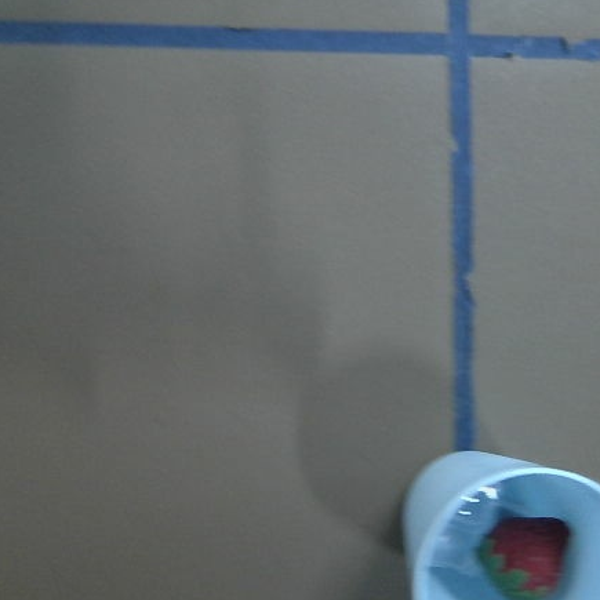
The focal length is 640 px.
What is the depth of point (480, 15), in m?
0.28
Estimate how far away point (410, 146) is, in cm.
28.2
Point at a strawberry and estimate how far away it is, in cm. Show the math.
Position in the image: (520, 555)
Edges: (480, 560), (562, 560)
Span in pixels = 562 − 480 = 82 px
Real span ≈ 3.4 cm
Distance from the camera = focal length × real span ÷ span in pixels = 640 × 3.4 ÷ 82 = 26.5 cm
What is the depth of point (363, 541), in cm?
27.9
